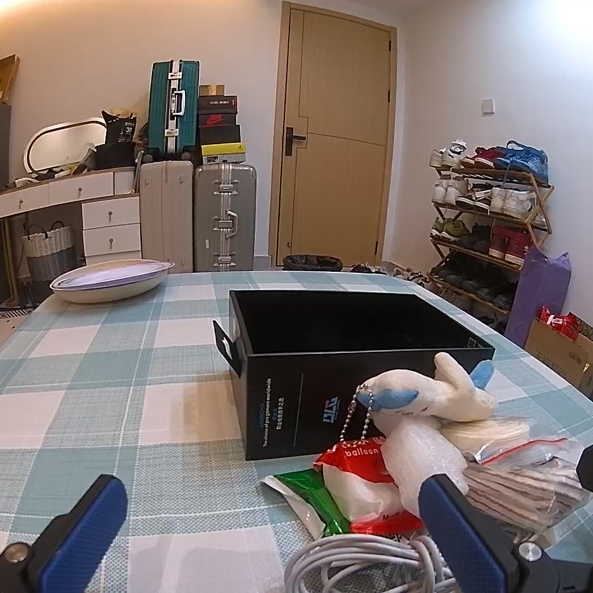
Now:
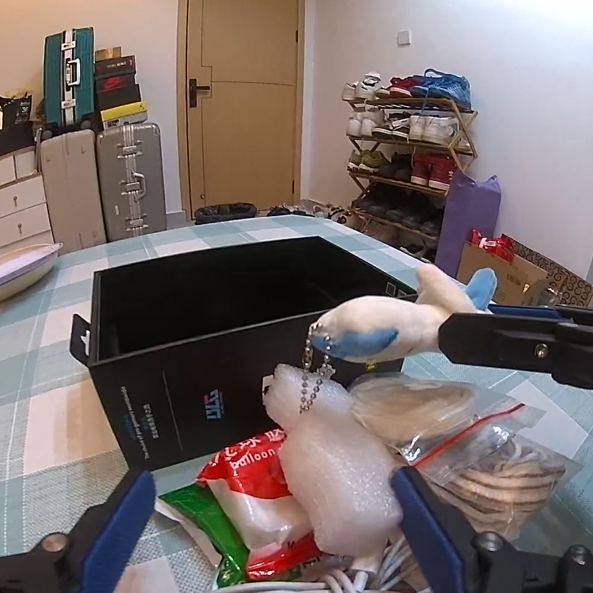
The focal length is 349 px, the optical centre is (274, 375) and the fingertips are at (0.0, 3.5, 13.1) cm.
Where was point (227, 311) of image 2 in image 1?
[337, 342]
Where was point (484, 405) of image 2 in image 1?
[537, 433]
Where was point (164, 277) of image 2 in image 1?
[290, 305]
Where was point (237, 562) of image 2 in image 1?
[340, 527]
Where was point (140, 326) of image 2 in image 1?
[268, 340]
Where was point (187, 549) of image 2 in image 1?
[290, 521]
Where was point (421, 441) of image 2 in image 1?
[487, 449]
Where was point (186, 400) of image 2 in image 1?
[310, 403]
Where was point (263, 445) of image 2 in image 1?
[370, 445]
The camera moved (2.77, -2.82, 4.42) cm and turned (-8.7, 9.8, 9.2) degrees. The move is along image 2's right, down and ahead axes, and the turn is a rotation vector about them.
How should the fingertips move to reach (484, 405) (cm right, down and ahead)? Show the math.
Match in image 1: (537, 433)
Lens distortion: noticeable, but triangulation still works here
Without the rotation = (537, 433) rotated by (8.7, -9.8, -9.2) degrees = (454, 343)
Shift in y = 343 - 405 = -62 px
Pixels from centre = 343 - 375 = -32 px
Depth = (focal length · move down - pixels from centre · move ahead) / shift = (349 · (-2.82) - (-32) · 4.42) / (-62) = (-984.18 - (-141.44)) / (-62) = -842.74 / (-62) = 13.6 cm
Right of the camera ≈ 9.5 cm
Down from the camera ≈ 1.3 cm
Offset = (right, down, depth) - fingertips = (9.5, 1.3, 13.6) - (0.0, 3.5, 13.1) = (9.5, -2.2, 0.5) cm
Between the fingers? no
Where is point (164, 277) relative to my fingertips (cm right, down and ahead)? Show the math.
Match in image 1: (290, 305)
Lens distortion: too large to triangulate
Depth ≈ 23.4 cm
Right of the camera ≈ -7.8 cm
Down from the camera ≈ -7.0 cm
Offset = (right, down, depth) - fingertips = (-7.8, -7.0, 23.4) - (0.0, 3.5, 13.1) = (-7.8, -10.5, 10.3) cm
Between the fingers? no
